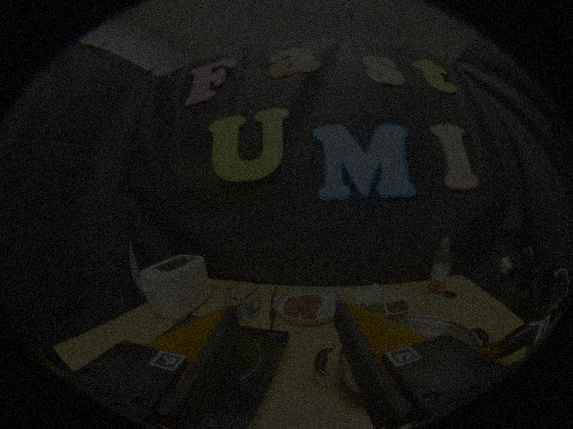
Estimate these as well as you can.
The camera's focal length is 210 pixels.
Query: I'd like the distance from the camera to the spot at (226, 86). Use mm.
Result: 785 millimeters.
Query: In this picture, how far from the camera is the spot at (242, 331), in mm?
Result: 396 millimeters.
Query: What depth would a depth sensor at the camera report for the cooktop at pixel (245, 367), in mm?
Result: 273 millimeters.
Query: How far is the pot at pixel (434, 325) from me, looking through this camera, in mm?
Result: 304 millimeters.
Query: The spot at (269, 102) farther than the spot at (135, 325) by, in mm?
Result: 353 millimeters.
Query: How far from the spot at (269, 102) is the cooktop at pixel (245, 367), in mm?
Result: 992 millimeters.
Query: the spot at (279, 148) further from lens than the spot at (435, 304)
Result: Yes.
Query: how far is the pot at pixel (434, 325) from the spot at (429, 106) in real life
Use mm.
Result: 921 millimeters.
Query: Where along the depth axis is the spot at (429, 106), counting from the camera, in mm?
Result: 602 millimeters.
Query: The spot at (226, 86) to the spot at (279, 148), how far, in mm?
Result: 500 millimeters.
